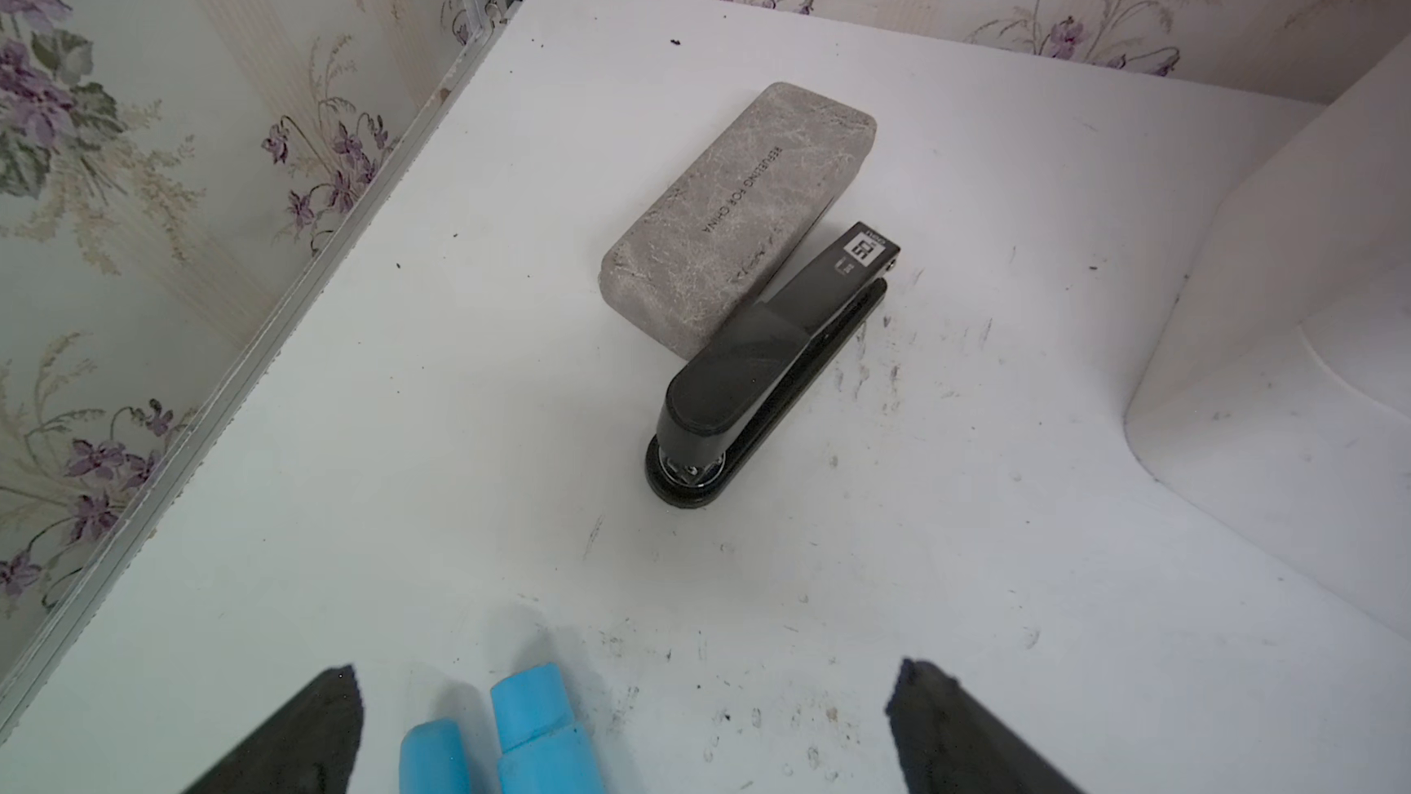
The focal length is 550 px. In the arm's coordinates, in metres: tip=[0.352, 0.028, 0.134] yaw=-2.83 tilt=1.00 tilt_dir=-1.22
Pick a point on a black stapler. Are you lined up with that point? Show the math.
Black stapler: pixel (762, 367)
Where the gripper would land if lowered straight down: (651, 711)
Error right in the picture: about 0.046 m
Error up in the picture: about 0.103 m
Picture right, in the arm's axes = (cos(yaw), sin(yaw)) = (cos(-2.83), sin(-2.83)) = (-0.952, -0.307)
Picture up, in the arm's axes = (-sin(yaw), cos(yaw)) = (0.307, -0.952)
Move = error right * picture right + error up * picture up = 0.046 * (-0.952, -0.307) + 0.103 * (0.307, -0.952) = (-0.012, -0.112) m
Target = tip + move = (0.352, 0.028) + (-0.012, -0.112) = (0.340, -0.084) m
Distance to move = sqrt((-0.012)^2 + (-0.112)^2) = 0.113 m
Lined up (within 0.02 m)? 0.113 >= 0.02, so no
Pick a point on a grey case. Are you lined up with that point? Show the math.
Grey case: pixel (737, 214)
Where the gripper would land if lowered straight down: (651, 711)
Error right in the picture: about 0.048 m
Error up in the picture: about 0.194 m
Picture right, in the arm's axes = (cos(yaw), sin(yaw)) = (cos(-2.83), sin(-2.83)) = (-0.952, -0.307)
Picture up, in the arm's axes = (-sin(yaw), cos(yaw)) = (0.307, -0.952)
Move = error right * picture right + error up * picture up = 0.048 * (-0.952, -0.307) + 0.194 * (0.307, -0.952) = (0.014, -0.199) m
Target = tip + move = (0.352, 0.028) + (0.014, -0.199) = (0.366, -0.171) m
Distance to move = sqrt(0.014^2 + (-0.199)^2) = 0.199 m
Lined up (within 0.02 m)? 0.199 >= 0.02, so no
